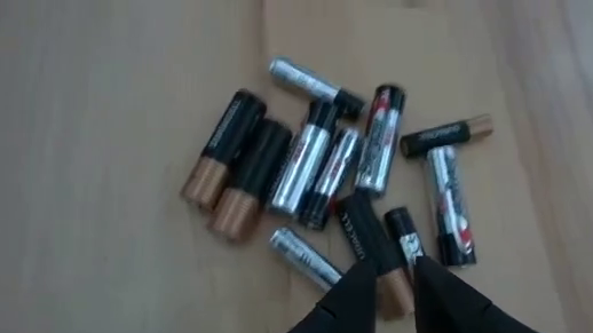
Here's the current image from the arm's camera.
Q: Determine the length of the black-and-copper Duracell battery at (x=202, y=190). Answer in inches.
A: 1.9 in.
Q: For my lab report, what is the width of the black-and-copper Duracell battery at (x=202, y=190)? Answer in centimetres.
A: 1.1 cm or so.
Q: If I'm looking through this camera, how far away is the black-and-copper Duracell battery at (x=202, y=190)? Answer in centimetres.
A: The camera is 13.3 cm from the black-and-copper Duracell battery at (x=202, y=190).
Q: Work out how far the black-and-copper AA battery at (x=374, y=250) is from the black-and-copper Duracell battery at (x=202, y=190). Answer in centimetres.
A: 6.6 cm or so.
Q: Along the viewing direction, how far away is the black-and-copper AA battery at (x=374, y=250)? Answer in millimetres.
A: Somewhere near 137 mm.
